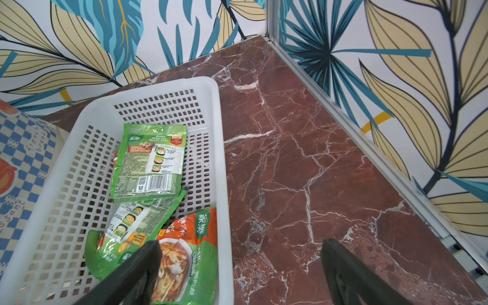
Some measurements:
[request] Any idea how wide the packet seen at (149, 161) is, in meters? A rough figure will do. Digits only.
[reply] 0.13
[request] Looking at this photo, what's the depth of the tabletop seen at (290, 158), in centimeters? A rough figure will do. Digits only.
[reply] 34
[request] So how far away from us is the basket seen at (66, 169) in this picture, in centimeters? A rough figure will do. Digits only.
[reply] 27
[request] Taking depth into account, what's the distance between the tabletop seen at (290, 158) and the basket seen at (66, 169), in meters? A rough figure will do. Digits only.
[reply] 0.38
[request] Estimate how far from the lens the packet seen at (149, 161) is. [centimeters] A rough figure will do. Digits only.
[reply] 34
